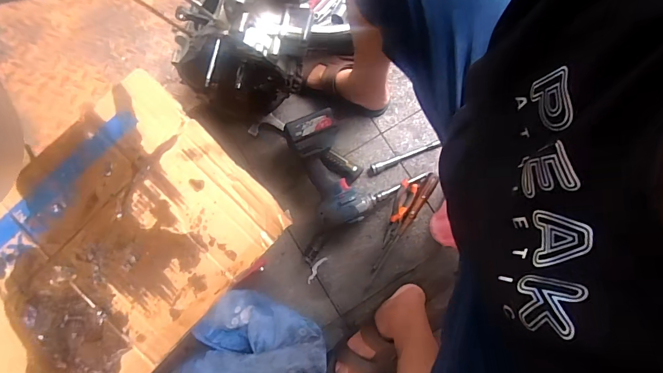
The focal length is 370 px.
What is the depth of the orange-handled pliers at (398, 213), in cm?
84.1
